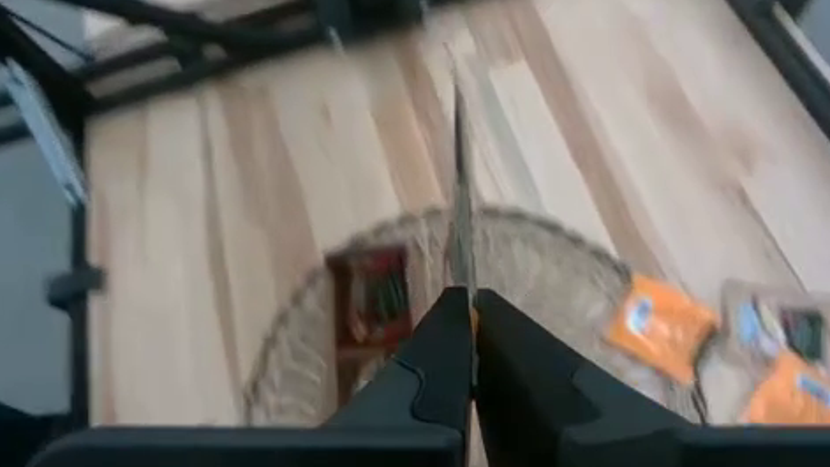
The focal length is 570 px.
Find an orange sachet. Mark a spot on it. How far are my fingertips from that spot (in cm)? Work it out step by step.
Where the fingertips would meet: pixel (469, 305), depth ≈ 10.9 cm
Orange sachet: pixel (661, 326), depth ≈ 47.4 cm
Ahead = object depth - fingertip depth = 47.4 - 10.9 = 36.5 cm
Right of the fingertips ≈ 19.6 cm
Down from the fingertips ≈ 8.0 cm
Total distance = √(ahead² + right² + down²) = √(36.5² + 19.6² + 8.0²) = 42.2 cm
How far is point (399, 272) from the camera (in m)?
0.450
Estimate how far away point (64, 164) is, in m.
0.601
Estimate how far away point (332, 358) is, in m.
0.449
